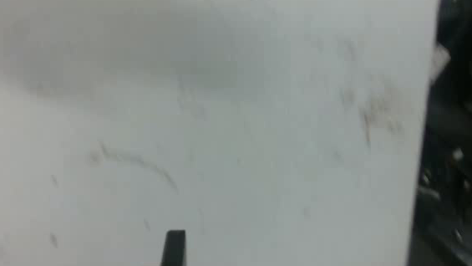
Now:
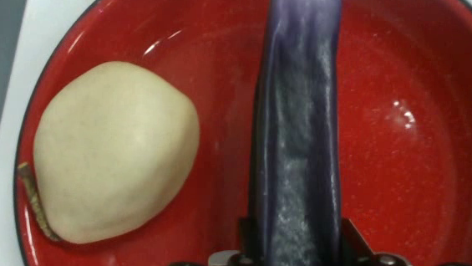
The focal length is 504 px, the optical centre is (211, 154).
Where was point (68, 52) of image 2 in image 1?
out of view
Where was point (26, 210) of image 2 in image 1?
out of view
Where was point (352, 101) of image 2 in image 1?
out of view
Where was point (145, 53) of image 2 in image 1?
out of view
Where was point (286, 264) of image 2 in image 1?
out of view
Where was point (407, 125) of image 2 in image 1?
out of view
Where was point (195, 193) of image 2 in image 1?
out of view
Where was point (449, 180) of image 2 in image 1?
out of view
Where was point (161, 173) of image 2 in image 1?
out of view
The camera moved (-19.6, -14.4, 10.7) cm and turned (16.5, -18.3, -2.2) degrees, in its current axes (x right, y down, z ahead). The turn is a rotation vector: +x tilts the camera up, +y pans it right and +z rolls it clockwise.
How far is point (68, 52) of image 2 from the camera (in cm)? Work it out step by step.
Same point in image 1: out of view, so can't triangulate
Depth ≈ 26.0 cm
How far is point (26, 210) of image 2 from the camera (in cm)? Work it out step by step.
Same point in image 1: out of view, so can't triangulate
Depth ≈ 25.2 cm
